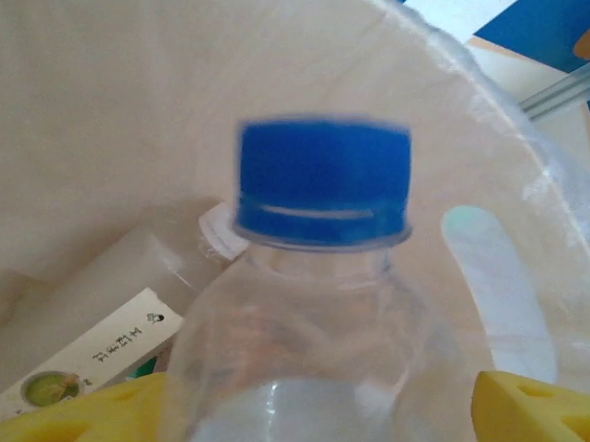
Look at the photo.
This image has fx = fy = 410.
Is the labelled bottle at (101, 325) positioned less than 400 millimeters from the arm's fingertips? yep
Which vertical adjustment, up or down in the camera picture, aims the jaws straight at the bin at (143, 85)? up
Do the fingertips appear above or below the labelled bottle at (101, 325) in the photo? below
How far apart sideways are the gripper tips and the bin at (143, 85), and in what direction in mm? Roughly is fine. 59 millimeters to the left
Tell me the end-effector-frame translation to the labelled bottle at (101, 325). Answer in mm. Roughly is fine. 116 millimeters to the left, 60 millimeters down, 102 millimeters forward
